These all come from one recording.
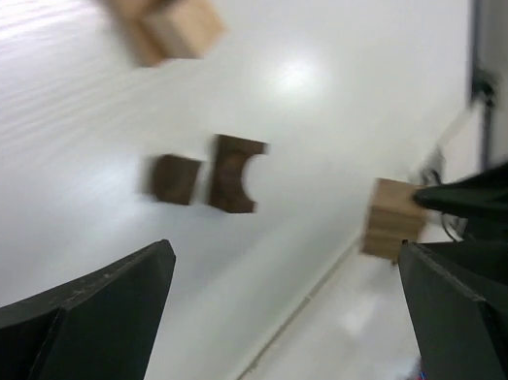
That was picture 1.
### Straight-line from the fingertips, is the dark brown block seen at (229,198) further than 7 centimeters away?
Yes.

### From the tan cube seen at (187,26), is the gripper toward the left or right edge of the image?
right

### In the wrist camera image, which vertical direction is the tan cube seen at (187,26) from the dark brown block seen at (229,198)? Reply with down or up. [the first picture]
up

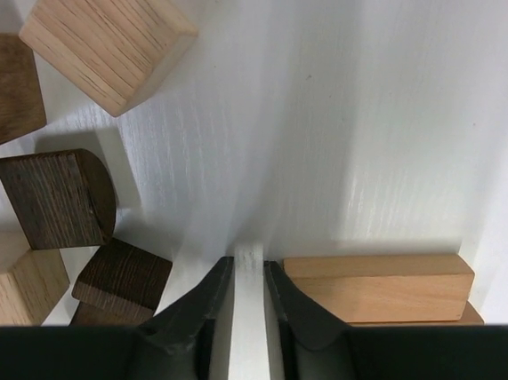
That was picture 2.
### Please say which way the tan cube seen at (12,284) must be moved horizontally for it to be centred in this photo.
right

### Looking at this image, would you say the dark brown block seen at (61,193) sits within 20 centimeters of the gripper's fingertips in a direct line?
Yes.

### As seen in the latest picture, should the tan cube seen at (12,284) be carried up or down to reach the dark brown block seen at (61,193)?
up

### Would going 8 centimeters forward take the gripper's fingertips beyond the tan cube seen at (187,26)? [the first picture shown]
No.

